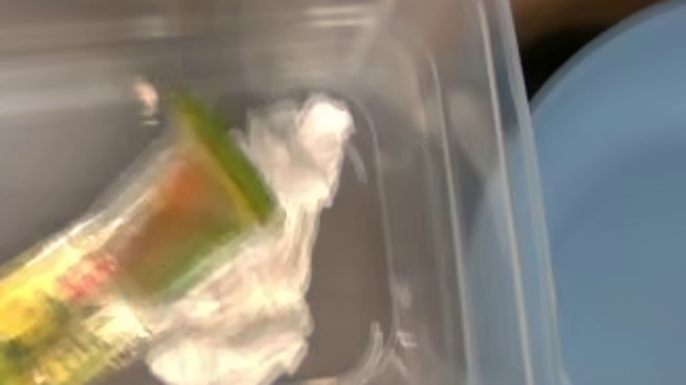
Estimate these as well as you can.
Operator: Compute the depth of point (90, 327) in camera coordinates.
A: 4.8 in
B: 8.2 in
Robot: B
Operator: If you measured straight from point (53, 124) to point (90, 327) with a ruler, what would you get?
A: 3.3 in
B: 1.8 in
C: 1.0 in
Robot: A
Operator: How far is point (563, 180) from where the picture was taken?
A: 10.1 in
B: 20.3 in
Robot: A
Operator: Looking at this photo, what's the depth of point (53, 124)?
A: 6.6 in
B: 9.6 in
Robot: B
